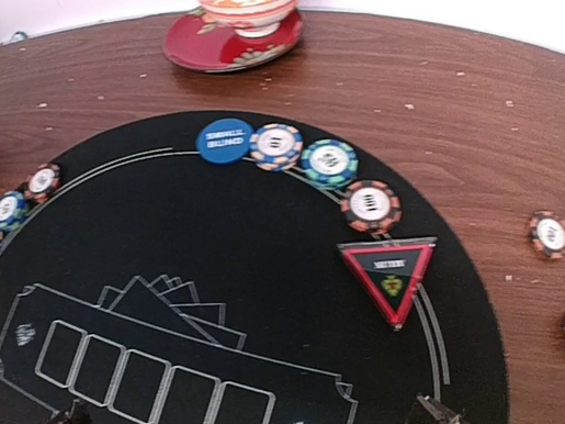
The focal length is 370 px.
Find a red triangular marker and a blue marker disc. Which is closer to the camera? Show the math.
Red triangular marker: pixel (390, 266), depth ~ 23.3 cm
Blue marker disc: pixel (224, 140), depth ~ 30.5 cm
Comparison: 23.3 < 30.5
Answer: red triangular marker
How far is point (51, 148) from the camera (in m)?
0.35
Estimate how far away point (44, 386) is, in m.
0.23
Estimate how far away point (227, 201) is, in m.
0.28
